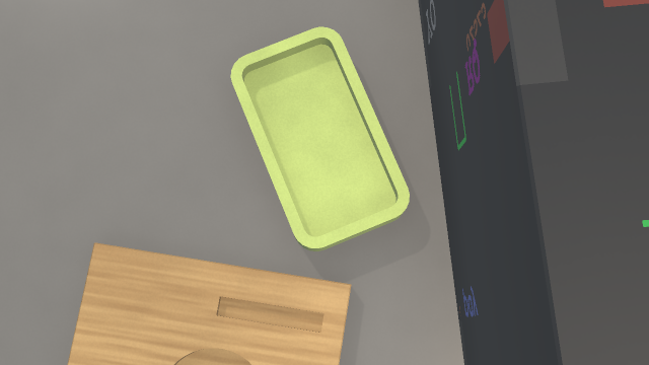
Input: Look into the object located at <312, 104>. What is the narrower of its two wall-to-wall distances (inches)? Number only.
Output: 1.6
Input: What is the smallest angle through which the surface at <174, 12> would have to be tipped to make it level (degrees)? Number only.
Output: 0
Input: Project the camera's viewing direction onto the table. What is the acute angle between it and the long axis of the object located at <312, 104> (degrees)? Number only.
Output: 21
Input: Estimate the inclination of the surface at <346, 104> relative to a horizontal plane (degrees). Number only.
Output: 0
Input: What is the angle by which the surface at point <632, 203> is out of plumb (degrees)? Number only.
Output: 90
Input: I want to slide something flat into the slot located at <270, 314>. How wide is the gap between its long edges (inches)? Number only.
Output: 0.3
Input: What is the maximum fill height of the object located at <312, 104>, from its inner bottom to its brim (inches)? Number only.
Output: 0.3
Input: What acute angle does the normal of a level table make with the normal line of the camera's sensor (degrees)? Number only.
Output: 11
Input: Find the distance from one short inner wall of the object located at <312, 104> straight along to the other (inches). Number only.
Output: 3.1
